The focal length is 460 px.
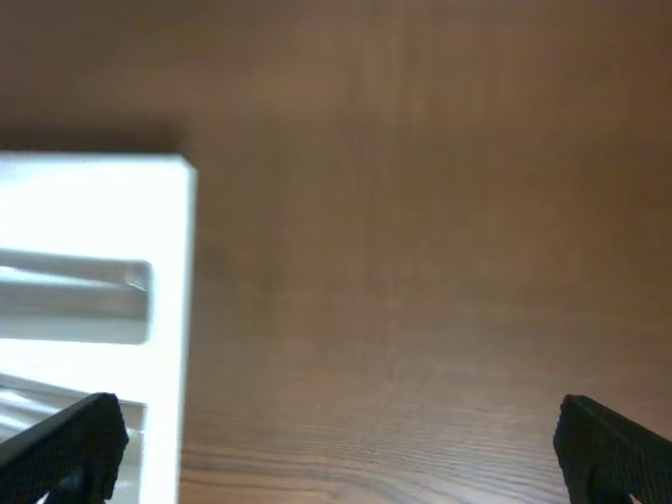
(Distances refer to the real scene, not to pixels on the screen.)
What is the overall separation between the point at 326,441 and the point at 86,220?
235 millimetres

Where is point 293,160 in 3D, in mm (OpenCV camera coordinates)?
(-31, -67, 333)

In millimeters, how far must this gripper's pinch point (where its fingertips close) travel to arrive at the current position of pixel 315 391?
234

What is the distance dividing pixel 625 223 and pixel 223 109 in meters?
0.30

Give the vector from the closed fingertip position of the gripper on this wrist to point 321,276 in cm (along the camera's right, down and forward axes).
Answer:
(-1.0, -1.7, 23.1)

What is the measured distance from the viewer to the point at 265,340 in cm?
32.3

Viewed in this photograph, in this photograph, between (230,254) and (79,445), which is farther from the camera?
(230,254)

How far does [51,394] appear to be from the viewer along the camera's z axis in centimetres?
32.3

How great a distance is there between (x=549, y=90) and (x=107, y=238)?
34.1cm

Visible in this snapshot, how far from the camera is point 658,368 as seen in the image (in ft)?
1.03

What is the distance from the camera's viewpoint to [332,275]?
325 mm

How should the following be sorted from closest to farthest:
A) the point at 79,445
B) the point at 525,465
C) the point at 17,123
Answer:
the point at 79,445 < the point at 525,465 < the point at 17,123

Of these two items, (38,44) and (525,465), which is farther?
(38,44)

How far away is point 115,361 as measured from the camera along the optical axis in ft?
1.06

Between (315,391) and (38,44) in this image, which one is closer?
(315,391)

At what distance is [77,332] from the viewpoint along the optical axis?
32.3cm

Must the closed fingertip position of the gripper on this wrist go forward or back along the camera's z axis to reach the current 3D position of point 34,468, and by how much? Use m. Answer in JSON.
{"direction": "back", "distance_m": 0.026}

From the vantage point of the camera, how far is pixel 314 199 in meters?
0.33

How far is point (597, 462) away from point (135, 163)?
0.28m

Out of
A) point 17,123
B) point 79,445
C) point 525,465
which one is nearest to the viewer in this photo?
point 79,445

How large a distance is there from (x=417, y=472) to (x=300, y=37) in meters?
0.33

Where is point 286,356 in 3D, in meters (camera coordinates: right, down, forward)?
(-0.035, 0.074, 0.322)

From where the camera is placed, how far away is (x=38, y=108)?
341 mm

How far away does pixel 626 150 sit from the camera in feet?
1.07

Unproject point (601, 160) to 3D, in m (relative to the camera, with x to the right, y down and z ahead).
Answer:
(0.192, -0.066, 0.327)

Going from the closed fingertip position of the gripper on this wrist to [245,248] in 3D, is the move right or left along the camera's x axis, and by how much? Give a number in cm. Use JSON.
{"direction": "left", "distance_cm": 6.5}

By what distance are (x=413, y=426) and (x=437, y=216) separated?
148 millimetres
